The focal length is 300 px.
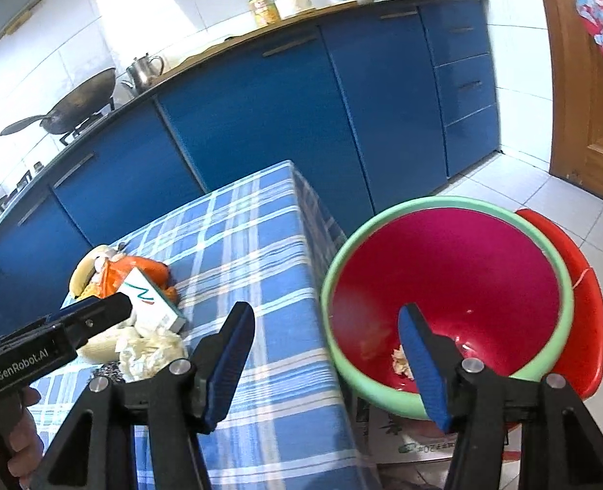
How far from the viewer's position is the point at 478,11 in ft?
2.402

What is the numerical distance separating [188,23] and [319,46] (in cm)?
64.5

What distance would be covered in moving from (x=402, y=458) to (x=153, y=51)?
1404 millimetres

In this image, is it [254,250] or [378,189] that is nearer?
[254,250]

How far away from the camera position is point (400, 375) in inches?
15.90

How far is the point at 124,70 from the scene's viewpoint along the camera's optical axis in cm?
87.7

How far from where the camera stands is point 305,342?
9.20 inches

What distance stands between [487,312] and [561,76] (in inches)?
39.08

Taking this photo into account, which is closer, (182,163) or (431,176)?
(182,163)

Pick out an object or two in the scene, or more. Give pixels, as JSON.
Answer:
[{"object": "pale scrap", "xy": [400, 359]}, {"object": "red stool", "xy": [582, 298]}]

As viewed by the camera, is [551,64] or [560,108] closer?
[551,64]

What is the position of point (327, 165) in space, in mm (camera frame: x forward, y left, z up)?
(873, -76, 239)

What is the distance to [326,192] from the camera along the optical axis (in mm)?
922

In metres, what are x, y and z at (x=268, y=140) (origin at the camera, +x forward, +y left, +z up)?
(0.765, 0.094, 0.280)

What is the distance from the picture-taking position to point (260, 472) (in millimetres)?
162

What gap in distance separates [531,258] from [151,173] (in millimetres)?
798

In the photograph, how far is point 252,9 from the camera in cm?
67.8

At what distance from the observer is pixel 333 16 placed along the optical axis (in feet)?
2.073
